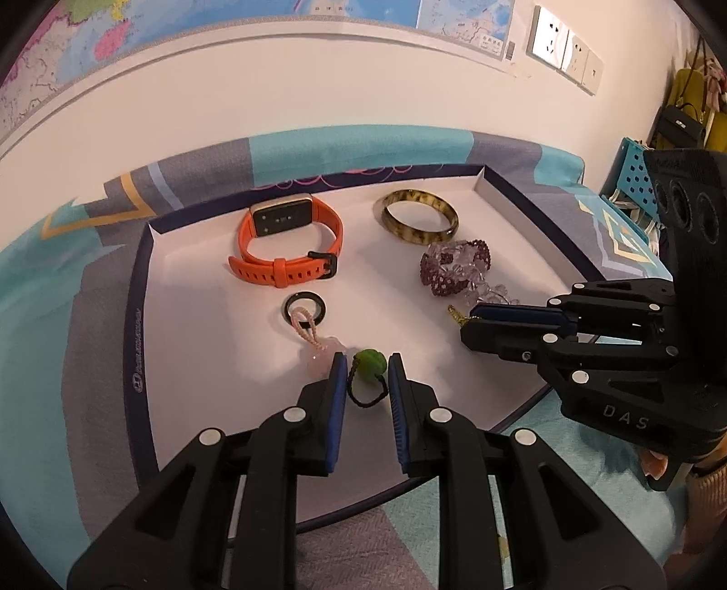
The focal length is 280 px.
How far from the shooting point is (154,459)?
0.07m

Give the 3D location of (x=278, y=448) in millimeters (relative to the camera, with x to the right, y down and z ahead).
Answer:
(-23, 42, 64)

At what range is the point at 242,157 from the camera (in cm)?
19.9

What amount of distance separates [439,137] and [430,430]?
0.967 ft

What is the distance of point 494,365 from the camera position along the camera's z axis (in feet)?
0.46

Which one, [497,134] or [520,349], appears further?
[497,134]

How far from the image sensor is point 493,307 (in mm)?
138

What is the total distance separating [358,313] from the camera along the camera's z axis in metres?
0.15

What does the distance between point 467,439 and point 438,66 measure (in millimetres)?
321

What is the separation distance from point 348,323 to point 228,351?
64mm

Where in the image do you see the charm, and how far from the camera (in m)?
[454, 312], 0.156 m

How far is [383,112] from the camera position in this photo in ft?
0.79

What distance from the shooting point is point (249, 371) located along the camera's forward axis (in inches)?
4.80

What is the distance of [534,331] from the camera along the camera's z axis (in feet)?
0.37

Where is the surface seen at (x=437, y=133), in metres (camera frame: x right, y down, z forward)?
(0.080, -0.176, 0.267)

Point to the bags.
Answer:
(685,118)

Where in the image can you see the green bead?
[370, 361]

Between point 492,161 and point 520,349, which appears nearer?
point 520,349

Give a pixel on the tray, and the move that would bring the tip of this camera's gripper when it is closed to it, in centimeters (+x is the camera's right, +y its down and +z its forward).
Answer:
(136,317), offset (-11.5, -2.2, -2.6)

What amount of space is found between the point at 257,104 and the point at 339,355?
0.22 m

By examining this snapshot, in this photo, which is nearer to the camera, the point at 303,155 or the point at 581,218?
the point at 303,155
